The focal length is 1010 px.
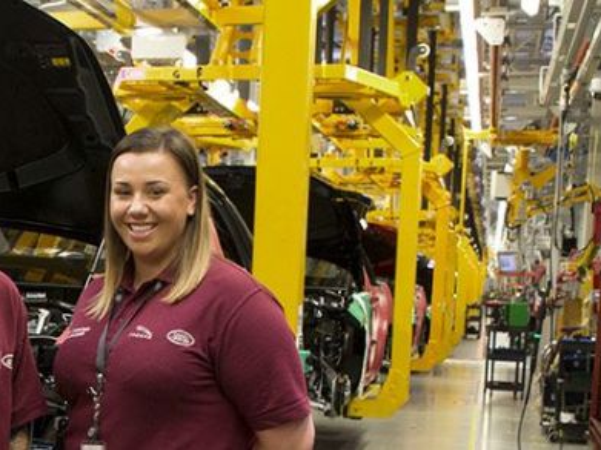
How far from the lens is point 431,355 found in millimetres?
10499

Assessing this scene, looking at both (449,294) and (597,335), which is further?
(449,294)

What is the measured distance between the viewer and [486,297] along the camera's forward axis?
85.3 feet

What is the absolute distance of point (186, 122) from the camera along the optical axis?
642cm

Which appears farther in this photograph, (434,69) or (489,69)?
(489,69)

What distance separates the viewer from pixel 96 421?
180 centimetres

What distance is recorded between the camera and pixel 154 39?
456 cm

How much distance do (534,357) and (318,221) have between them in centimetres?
357

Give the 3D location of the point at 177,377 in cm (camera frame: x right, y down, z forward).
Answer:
(-21, 26, 174)

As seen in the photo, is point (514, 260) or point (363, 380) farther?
point (514, 260)

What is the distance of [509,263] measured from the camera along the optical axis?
19739mm

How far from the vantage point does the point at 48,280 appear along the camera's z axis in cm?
410

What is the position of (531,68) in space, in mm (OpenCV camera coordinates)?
(3144, -2197, 15067)

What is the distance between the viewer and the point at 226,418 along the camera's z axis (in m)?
1.80

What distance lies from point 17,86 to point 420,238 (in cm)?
1104

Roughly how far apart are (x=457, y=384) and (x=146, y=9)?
752cm

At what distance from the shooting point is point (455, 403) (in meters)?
9.79

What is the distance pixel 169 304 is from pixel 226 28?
11.3ft

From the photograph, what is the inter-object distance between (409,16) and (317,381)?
2.63 metres

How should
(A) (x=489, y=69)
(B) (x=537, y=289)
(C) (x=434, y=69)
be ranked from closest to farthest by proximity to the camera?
(C) (x=434, y=69) → (A) (x=489, y=69) → (B) (x=537, y=289)

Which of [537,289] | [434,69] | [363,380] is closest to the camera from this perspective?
[363,380]

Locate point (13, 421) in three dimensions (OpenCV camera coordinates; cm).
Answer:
(-57, 39, 196)

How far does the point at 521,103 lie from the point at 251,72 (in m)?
14.4
